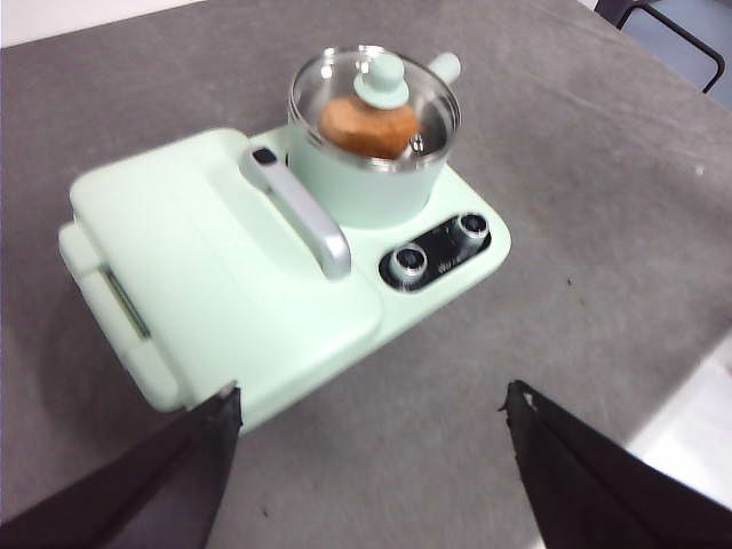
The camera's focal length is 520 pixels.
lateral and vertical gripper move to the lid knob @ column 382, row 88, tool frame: Right by 6 mm; up by 65 mm.
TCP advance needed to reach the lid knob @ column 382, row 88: 371 mm.
